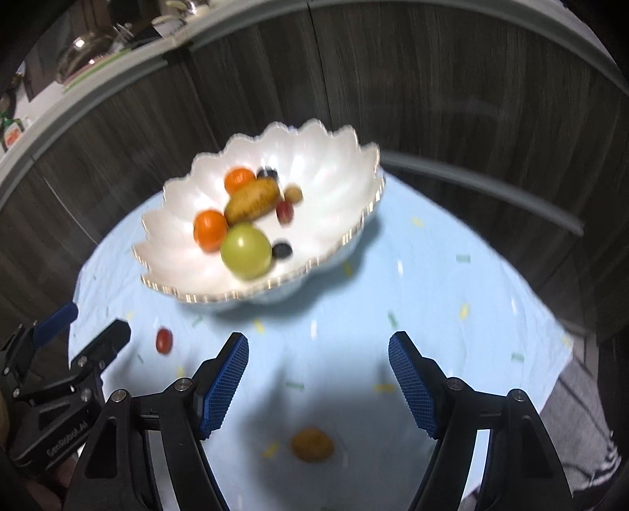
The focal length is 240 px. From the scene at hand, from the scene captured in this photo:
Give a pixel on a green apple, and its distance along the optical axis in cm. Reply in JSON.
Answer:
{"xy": [247, 250], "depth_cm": 20.5}

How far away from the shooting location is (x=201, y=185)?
1.003 feet

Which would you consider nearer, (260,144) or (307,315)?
(307,315)

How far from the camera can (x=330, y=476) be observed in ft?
0.42

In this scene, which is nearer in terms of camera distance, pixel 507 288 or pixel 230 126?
pixel 507 288

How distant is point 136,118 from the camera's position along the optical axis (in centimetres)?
35.7

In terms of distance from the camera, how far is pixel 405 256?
0.22 m

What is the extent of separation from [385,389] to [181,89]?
2.419 feet

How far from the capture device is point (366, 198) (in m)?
0.21

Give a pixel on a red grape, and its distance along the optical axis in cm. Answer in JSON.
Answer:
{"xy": [164, 340], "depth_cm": 20.6}

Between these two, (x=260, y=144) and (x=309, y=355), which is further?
(x=260, y=144)

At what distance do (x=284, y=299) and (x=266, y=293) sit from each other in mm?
69

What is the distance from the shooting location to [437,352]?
0.17m

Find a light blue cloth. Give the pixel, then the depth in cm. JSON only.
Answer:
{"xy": [452, 283], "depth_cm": 19.7}

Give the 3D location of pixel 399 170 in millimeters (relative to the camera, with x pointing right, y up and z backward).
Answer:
(166, 204, -442)

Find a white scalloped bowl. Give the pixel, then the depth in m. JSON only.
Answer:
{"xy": [334, 177], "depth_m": 0.284}

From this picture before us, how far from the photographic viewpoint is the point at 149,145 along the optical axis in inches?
16.64

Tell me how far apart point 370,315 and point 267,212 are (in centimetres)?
17.6

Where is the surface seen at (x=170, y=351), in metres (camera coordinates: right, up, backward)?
(-0.153, -0.084, -0.208)

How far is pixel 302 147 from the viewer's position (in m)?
0.31

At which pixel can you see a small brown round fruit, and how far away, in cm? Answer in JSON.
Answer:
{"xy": [311, 445], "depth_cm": 13.0}

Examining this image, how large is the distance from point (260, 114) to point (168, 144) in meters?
0.25
